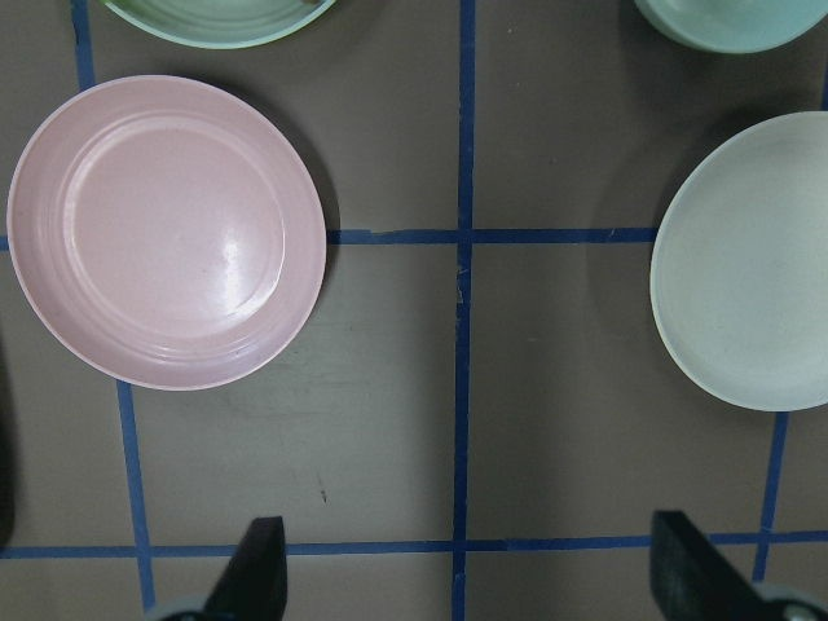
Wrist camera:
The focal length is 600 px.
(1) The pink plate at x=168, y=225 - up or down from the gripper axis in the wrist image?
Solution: up
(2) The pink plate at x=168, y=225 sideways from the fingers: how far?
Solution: left 18.0 cm
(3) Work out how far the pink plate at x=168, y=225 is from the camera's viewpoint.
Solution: 40.0 cm
